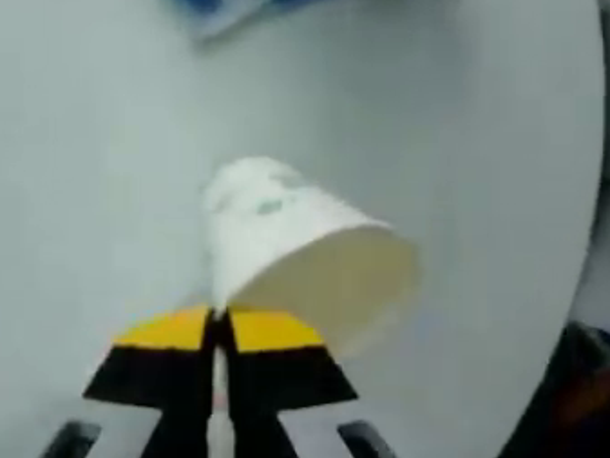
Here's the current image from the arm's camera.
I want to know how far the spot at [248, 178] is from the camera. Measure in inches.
6.6 in.
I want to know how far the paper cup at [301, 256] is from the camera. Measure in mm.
112 mm.
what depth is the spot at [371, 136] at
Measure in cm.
21.1 cm.
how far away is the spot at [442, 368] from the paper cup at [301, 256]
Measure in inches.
8.5 in.
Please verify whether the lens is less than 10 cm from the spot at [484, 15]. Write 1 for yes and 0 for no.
0
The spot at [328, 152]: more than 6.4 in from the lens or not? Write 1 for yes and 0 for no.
1
